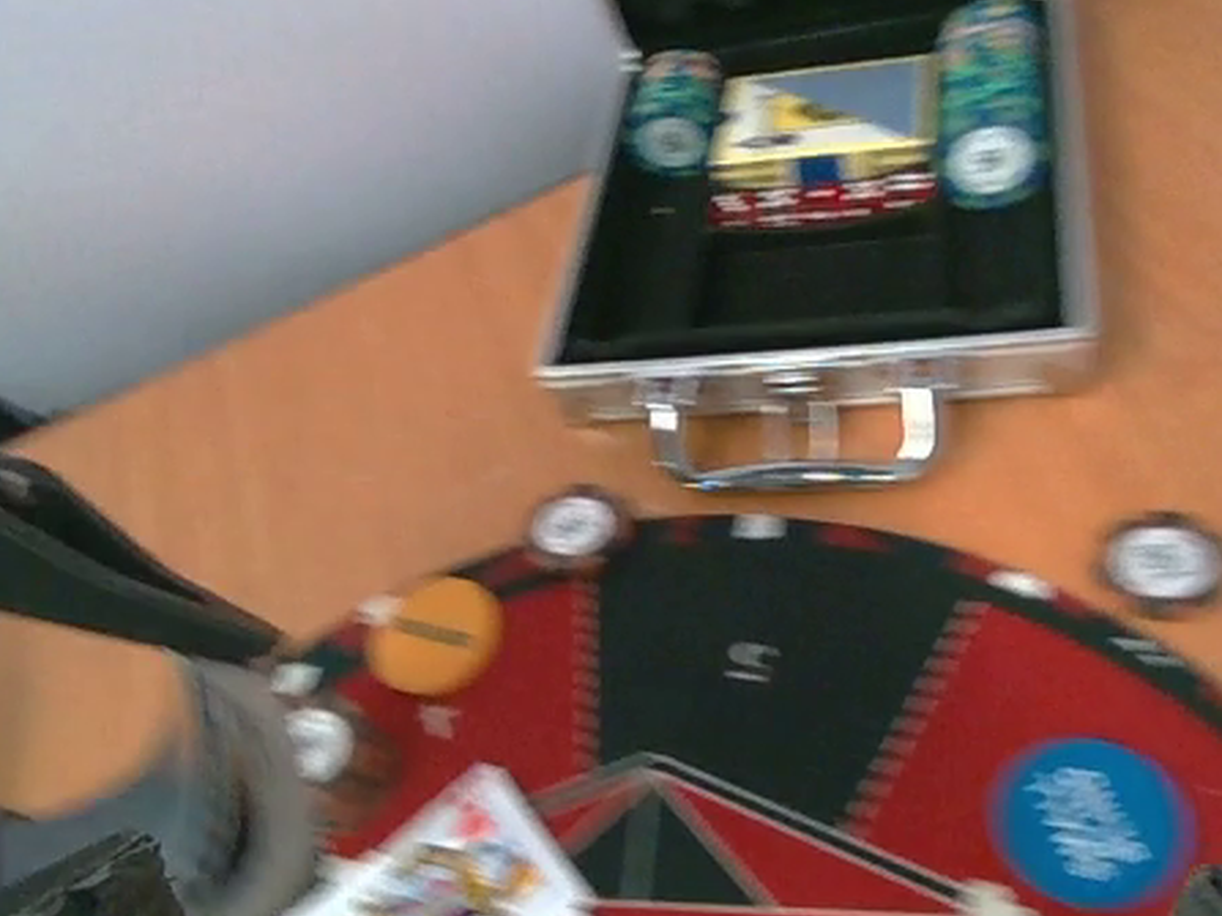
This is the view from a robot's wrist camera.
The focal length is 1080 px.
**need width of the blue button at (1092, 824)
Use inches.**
2.0 in

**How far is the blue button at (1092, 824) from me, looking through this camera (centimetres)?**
30.0 cm

